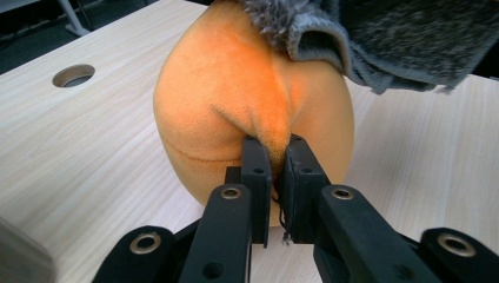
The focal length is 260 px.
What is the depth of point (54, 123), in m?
0.262
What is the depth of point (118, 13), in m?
1.983
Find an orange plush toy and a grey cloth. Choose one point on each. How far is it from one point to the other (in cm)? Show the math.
Orange plush toy: pixel (234, 91), depth ≈ 9.3 cm
Grey cloth: pixel (399, 44), depth ≈ 13.7 cm
Offset in the image plane ≈ 9.3 cm
Depth offset = 13.7 − 9.3 = 4.4 cm
Distance = √(offset in the image plane² + depth offset²) = √(9.3² + 4.4²) = 10.3 cm
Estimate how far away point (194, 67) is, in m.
0.097
